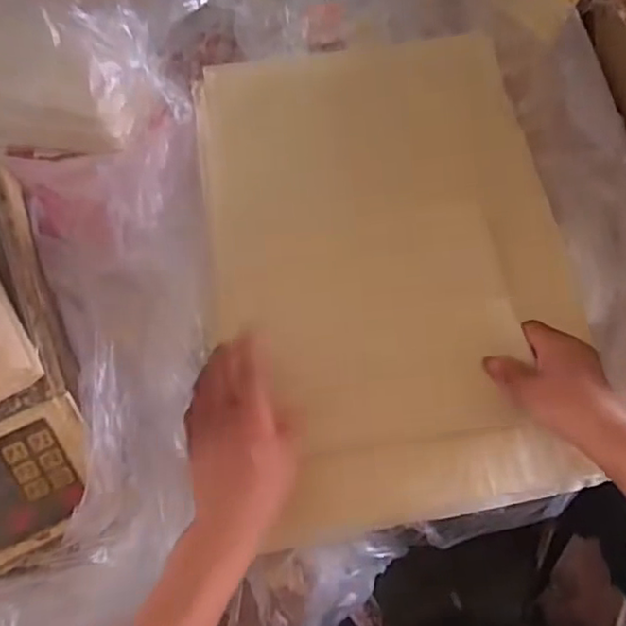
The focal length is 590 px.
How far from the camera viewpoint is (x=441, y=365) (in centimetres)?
66.4

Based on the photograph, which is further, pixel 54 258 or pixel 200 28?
pixel 200 28

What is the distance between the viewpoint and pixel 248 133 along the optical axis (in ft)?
2.120

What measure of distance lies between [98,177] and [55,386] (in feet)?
0.777

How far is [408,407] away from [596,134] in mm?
353

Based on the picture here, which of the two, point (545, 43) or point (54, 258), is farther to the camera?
point (545, 43)

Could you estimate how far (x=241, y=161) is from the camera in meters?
0.648

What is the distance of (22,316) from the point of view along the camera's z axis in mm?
447

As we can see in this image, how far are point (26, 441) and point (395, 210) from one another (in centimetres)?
43.1

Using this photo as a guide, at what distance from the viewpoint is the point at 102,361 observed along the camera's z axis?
45.7 cm

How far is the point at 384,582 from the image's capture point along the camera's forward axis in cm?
48.8

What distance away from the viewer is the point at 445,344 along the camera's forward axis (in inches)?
26.19

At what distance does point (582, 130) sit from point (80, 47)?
49.5 cm

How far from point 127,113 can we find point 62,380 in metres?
0.288

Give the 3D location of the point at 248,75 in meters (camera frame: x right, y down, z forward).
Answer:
(-0.069, -0.264, 0.641)

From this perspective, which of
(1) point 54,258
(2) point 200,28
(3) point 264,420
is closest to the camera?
(3) point 264,420

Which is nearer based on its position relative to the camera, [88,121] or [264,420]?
[264,420]

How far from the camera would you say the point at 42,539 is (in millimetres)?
462

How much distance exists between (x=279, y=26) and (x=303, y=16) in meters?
0.034

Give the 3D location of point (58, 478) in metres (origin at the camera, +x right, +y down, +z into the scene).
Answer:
(-0.180, 0.116, 0.453)

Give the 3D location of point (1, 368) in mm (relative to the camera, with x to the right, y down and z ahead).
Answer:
(-191, 32, 391)

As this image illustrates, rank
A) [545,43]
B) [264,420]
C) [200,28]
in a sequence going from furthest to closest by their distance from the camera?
1. [200,28]
2. [545,43]
3. [264,420]

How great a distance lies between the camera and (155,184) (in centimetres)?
58.7
